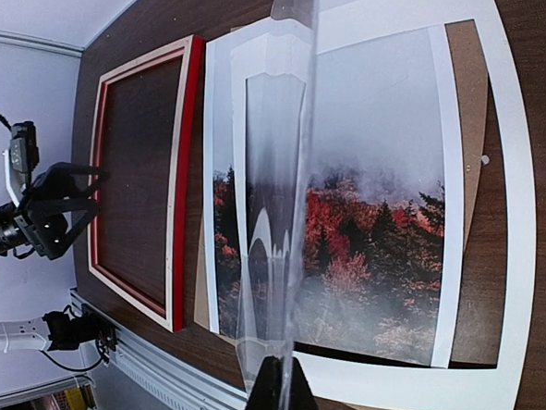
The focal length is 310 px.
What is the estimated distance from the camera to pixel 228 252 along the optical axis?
374mm

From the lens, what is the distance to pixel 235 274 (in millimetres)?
368

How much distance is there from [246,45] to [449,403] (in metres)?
0.45

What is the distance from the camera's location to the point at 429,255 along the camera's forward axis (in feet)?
0.79

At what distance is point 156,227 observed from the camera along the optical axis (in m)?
0.47

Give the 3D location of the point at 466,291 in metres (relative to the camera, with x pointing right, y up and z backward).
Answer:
(0.161, -0.072, -0.220)

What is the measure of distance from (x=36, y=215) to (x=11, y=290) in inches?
25.62

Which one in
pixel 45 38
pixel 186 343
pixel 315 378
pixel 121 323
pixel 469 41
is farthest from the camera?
pixel 45 38

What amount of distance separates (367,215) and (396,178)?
43 millimetres

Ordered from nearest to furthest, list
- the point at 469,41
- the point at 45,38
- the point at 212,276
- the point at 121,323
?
1. the point at 469,41
2. the point at 212,276
3. the point at 121,323
4. the point at 45,38

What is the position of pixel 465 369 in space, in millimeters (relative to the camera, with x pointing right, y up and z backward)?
(170, -146, -215)

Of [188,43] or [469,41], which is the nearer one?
[469,41]

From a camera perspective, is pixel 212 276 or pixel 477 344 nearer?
pixel 477 344

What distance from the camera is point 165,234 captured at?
1.494ft

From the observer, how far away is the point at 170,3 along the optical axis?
18.13 inches

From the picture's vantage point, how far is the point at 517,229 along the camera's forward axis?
19.4cm

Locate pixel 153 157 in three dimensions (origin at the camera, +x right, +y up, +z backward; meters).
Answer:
(-0.190, 0.075, -0.472)

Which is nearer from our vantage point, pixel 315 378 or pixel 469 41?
pixel 469 41

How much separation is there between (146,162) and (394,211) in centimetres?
39.4

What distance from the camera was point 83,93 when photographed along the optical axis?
698 mm

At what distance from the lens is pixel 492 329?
0.20 m

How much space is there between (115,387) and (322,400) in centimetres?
62.3

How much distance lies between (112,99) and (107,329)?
0.51 meters
